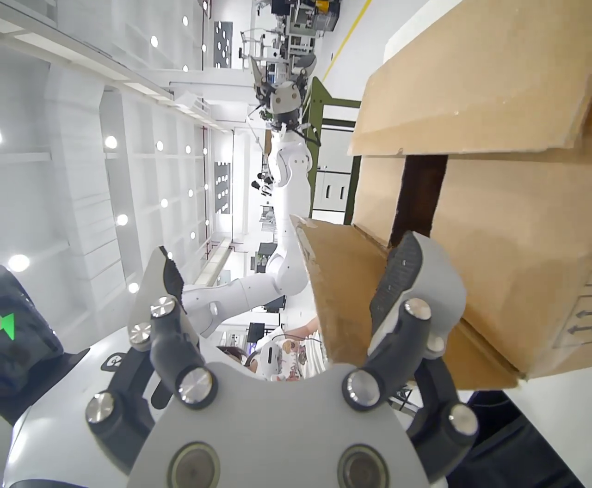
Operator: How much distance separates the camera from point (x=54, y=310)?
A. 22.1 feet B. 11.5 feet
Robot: B. 11.5 feet
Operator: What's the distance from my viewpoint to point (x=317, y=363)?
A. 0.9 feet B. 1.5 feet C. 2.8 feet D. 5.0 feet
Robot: C. 2.8 feet
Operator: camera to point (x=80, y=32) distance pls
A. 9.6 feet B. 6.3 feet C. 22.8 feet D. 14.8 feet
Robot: A. 9.6 feet
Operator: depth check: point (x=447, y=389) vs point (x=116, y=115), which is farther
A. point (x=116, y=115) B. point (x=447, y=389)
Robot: A. point (x=116, y=115)
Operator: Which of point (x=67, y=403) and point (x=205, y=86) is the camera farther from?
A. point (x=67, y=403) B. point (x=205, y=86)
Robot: B. point (x=205, y=86)
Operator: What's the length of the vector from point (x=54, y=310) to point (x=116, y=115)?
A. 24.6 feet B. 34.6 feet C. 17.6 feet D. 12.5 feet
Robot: D. 12.5 feet
